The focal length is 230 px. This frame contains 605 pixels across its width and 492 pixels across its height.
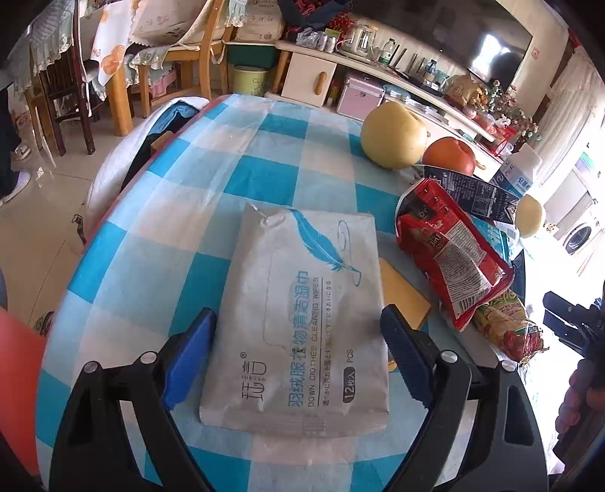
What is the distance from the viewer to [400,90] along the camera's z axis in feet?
3.368

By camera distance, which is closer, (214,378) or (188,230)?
(214,378)

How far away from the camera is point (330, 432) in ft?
0.266

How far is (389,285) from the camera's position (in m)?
0.145

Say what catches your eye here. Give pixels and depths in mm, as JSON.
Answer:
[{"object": "checked cloth", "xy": [159, 242], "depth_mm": 135}, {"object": "wipes pack", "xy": [303, 321], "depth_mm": 110}]

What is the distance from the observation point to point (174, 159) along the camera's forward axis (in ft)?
0.584

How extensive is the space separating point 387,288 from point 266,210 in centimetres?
9.4

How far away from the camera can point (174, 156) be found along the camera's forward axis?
180mm

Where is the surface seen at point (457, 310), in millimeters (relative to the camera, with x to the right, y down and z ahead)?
(104, 42, 122)

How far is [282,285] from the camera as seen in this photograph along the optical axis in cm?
11.9

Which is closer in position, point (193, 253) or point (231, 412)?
point (231, 412)

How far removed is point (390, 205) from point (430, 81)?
1423 millimetres

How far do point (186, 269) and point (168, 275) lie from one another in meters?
0.013

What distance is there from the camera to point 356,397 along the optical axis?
91mm

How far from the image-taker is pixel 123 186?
0.542 ft

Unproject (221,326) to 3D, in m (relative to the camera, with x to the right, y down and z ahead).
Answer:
(-0.039, 0.039, 0.106)

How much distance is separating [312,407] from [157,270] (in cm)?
11.6
